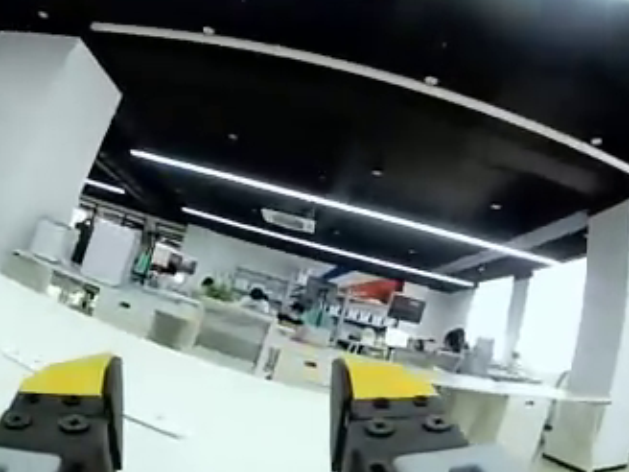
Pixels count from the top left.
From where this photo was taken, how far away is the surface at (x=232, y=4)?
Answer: 93.1 inches
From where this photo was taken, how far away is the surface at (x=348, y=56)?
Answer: 107.0 inches
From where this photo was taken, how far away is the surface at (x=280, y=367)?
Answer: 90.1 inches
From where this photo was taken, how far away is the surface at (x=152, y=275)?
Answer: 184.1 inches
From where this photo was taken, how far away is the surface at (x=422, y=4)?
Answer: 83.2 inches
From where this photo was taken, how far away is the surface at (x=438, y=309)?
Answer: 210.3 inches
